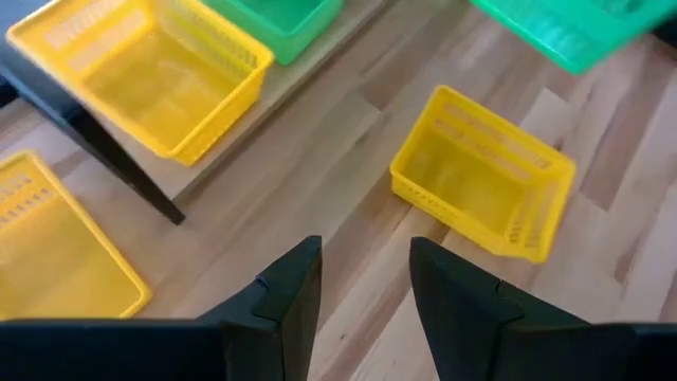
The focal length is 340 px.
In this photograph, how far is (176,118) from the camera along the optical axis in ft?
1.010

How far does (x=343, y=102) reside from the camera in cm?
38.1

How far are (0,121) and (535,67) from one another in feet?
1.949

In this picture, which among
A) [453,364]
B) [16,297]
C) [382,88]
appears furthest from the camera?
[382,88]

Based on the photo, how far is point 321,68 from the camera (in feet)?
1.283

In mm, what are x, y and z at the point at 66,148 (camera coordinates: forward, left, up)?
(322, 262, 43)

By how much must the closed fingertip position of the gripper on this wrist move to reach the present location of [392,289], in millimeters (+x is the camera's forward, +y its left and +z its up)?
(213, -39, -71)

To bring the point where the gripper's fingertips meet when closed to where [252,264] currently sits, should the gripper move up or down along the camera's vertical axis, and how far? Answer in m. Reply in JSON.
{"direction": "down", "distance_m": 0.045}

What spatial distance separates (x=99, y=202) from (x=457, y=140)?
36.2 cm

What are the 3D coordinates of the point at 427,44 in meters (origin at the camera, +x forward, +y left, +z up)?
(0.425, -0.108, 0.186)

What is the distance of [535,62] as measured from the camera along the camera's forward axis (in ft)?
1.449

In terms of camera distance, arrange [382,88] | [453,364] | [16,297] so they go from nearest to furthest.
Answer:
[453,364] → [16,297] → [382,88]

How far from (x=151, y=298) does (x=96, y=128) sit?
0.605ft

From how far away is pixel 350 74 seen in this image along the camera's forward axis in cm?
39.4

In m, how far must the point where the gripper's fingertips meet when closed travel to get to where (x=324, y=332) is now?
0.220

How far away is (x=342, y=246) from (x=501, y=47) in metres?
0.338

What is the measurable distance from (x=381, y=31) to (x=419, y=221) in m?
0.243

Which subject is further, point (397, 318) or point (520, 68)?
point (520, 68)

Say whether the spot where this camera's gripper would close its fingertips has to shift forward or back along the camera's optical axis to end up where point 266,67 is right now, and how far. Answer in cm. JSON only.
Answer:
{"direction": "forward", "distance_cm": 15.4}

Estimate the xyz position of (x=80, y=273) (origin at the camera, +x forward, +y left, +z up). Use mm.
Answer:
(289, 222, -68)

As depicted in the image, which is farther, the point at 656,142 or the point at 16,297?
the point at 656,142

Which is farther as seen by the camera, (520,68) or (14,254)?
(520,68)

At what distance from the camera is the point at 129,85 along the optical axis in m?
0.313

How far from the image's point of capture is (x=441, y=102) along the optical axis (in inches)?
13.65

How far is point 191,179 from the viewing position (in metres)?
0.284

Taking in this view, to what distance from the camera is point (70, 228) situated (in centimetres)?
29.9

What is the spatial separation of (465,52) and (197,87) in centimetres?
32.3
